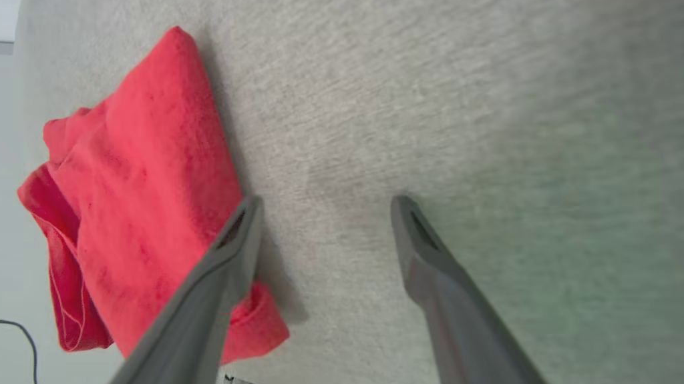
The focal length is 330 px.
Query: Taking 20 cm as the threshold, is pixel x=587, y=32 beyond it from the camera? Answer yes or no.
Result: no
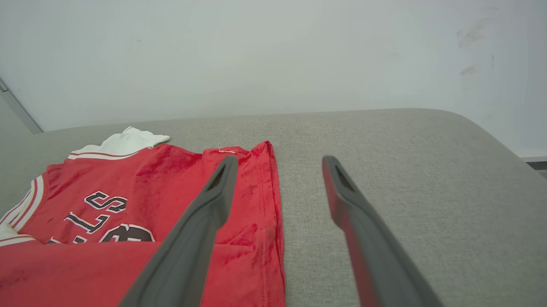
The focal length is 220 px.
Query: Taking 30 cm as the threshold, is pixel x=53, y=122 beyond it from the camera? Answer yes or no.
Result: yes
